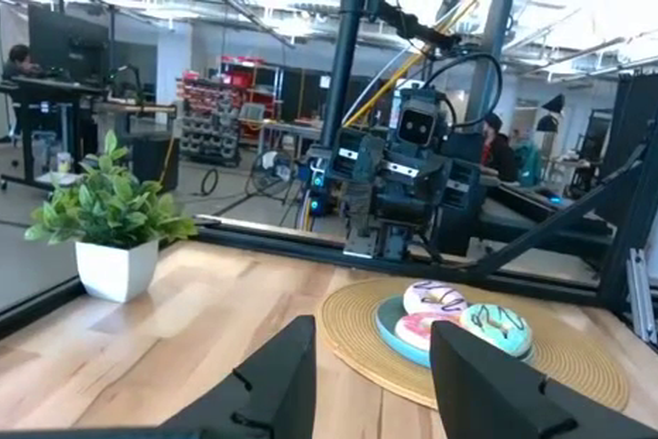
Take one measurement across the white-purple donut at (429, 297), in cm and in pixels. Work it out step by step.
Physical span ≈ 7.2 cm
Opposite edges: (404, 296), (463, 298)
Span in the image = √((463 - 404)² + (298 - 296)²) = 59 px
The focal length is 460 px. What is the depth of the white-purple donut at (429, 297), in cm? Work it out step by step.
Depth = focal length · physical span / span in the image = 460 · 7.2 / 59 = 56.1 cm
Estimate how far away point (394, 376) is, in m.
0.42
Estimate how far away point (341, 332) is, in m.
0.48
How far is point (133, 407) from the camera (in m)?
0.33
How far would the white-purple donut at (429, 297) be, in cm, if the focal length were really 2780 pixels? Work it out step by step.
Depth = focal length · physical span / span in the image = 2780 · 7.2 / 59 = 339.3 cm
